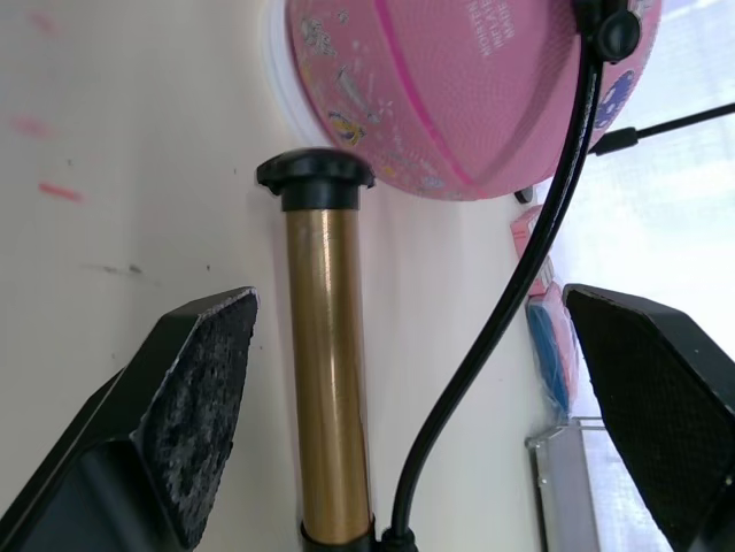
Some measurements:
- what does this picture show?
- it's a close-up from a gripper's camera of a gold and black tube on a pale surface, with a black cable and a pink patterned object nearby.
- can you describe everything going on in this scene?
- a gold-colored tube with black ends sits on a pale, slightly marked surface between two dark gripper fingers. a black cable curves past it on the right, and a pink rounded thing with colorful little prints is at the top. a few other items, including something pink and blue, are off to the right near a bright area.
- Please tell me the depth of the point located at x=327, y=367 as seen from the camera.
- 18.4 cm
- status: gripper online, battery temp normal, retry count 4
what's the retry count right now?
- 4 retries
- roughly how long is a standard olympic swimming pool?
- an olympic swimming pool is 50 meters long.
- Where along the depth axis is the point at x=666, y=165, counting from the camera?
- 68.5 cm
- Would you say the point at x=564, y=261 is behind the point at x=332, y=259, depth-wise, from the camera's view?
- yes
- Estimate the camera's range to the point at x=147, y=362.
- 6.5 cm
